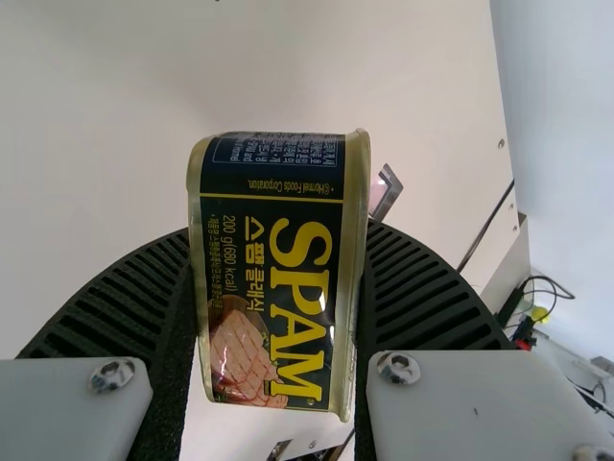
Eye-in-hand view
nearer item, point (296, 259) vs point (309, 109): point (296, 259)
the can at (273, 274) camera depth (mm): 103
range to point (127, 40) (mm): 181
